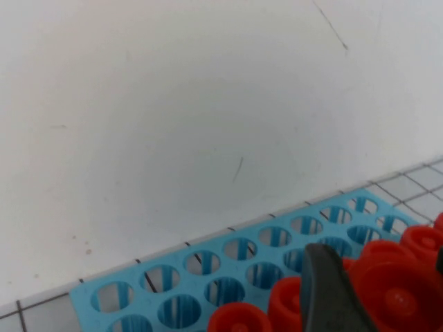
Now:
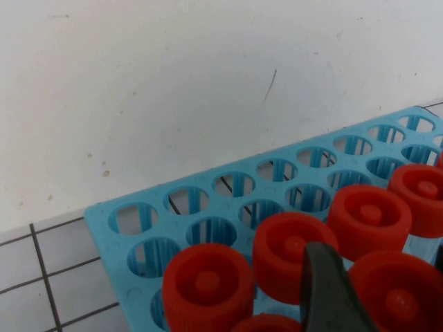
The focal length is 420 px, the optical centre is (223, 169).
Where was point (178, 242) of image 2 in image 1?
[150, 319]
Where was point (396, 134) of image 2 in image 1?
[345, 215]
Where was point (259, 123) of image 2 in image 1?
[227, 202]
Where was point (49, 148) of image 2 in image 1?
[39, 232]
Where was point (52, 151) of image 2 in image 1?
[41, 234]
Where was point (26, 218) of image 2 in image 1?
[13, 296]
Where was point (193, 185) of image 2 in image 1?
[166, 264]
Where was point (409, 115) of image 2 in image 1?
[357, 196]
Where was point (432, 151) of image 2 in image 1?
[374, 231]
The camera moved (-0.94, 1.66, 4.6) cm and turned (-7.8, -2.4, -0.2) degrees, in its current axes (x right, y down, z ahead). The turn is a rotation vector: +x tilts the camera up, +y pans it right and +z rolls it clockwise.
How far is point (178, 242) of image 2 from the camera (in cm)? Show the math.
Match in image 1: (150, 319)
Lens distortion: small
Without the rotation = (150, 319) rotated by (7.8, 2.4, 0.2) degrees = (170, 256)
Parallax in y = 256 - 242 = 14 px
Pixels from centre = 256 - 169 = 87 px
Depth = (focal length * move down - pixels from centre * move ahead) / parallax = (420 * 1.66 - 87 * 4.6) / 14 = (697.2 - 400.2) / 14 = 297 / 14 = 21.2 cm
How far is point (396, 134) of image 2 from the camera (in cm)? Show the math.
Match in image 1: (345, 215)
Lens distortion: small
Without the rotation = (345, 215) rotated by (7.8, 2.4, 0.2) degrees = (364, 158)
Parallax in x = 364 - 396 = -32 px
Pixels from centre = 364 - 223 = 141 px
Depth = (focal length * move right - pixels from centre * move ahead) / parallax = (420 * (-0.94) - 141 * 4.6) / (-32) = (-394.8 - 648.6) / (-32) = -1043.4 / (-32) = 32.6 cm
